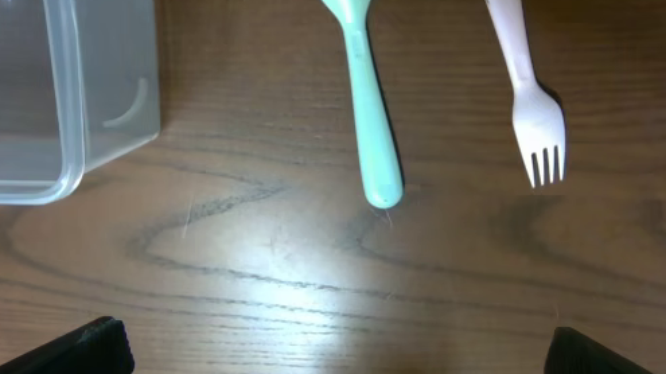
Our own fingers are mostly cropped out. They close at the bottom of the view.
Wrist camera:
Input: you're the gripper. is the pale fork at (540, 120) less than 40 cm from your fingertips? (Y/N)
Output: Y.
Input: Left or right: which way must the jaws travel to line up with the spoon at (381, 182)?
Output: Right.
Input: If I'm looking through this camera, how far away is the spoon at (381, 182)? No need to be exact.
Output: 25 cm.
